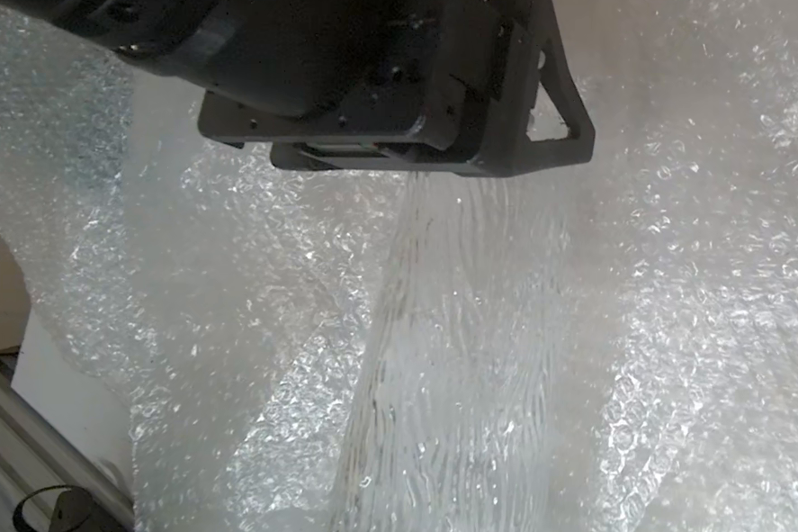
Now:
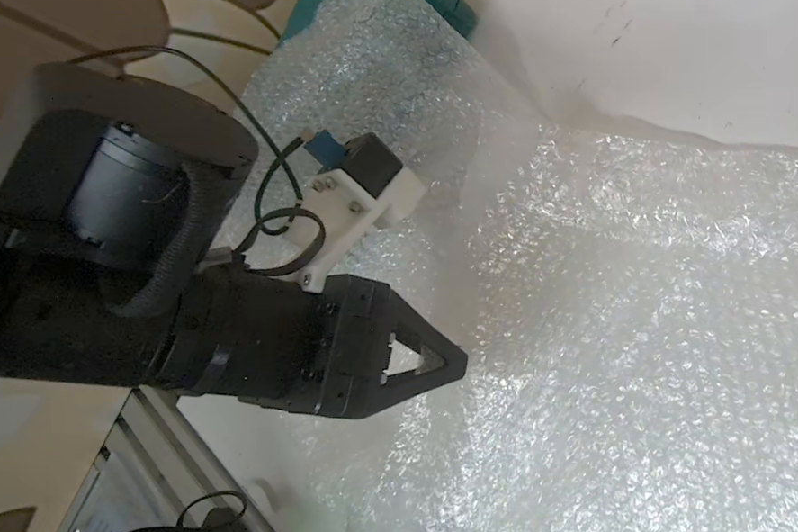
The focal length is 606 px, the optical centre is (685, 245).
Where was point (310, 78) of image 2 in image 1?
out of view
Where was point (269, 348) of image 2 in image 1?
moved
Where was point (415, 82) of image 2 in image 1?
out of view
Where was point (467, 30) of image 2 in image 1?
out of view
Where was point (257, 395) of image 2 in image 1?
moved
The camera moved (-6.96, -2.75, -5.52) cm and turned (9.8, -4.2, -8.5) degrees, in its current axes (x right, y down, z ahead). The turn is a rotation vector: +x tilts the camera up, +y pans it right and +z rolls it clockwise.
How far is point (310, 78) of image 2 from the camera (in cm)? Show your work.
Same point in image 1: out of view, so can't triangulate
Estimated depth ≈ 53.2 cm
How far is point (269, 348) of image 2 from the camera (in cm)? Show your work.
Same point in image 1: it moved, so can't triangulate
Estimated depth ≈ 29.6 cm
